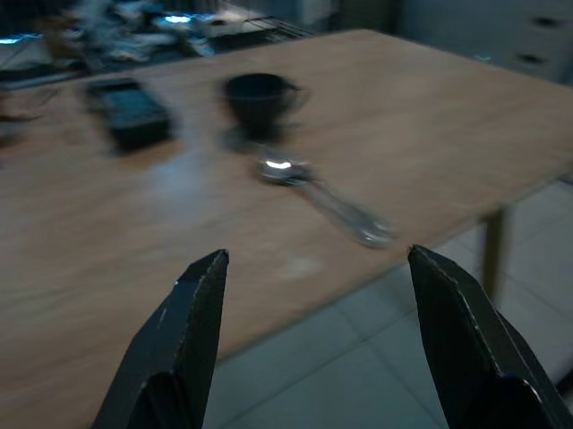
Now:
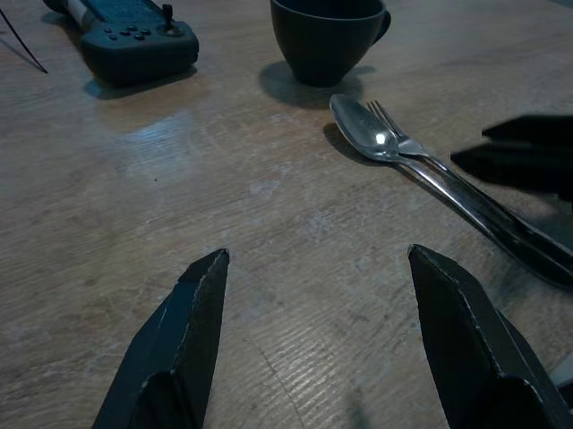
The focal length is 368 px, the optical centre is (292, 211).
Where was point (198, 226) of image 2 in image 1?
[162, 222]
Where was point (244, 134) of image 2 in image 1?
[199, 173]
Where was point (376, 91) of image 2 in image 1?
[293, 141]
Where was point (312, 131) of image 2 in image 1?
[245, 168]
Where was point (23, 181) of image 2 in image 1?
[71, 204]
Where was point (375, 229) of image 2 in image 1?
[264, 220]
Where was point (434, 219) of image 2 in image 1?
[303, 214]
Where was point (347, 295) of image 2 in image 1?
[236, 251]
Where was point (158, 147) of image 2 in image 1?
[147, 183]
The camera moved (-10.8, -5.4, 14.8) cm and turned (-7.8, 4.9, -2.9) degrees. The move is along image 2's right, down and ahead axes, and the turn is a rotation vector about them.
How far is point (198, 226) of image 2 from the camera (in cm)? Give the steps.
In image 1: (162, 222)
Lens distortion: small
Without the rotation = (162, 222) rotated by (7.8, -4.9, 2.9) degrees = (125, 164)
Disparity in x = 125 − 198 = -73 px
Pixels from centre = 125 − 292 = -167 px
Depth = (focal length × move right − pixels from centre × move ahead) ÷ disparity = (368 × (-10.8) − (-167) × 14.8) ÷ (-73) = (-3974.4 − (-2471.6)) ÷ (-73) = -1502.8 ÷ (-73) = 20.6 cm
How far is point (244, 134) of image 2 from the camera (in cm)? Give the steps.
In image 1: (199, 173)
Lens distortion: small
Without the rotation = (199, 173) rotated by (7.8, -4.9, 2.9) degrees = (165, 114)
Disparity in x = 165 − 244 = -79 px
Pixels from centre = 165 − 292 = -127 px
Depth = (focal length × move right − pixels from centre × move ahead) ÷ disparity = (368 × (-10.8) − (-127) × 14.8) ÷ (-79) = (-3974.4 − (-1879.6)) ÷ (-79) = -2094.8 ÷ (-79) = 26.5 cm
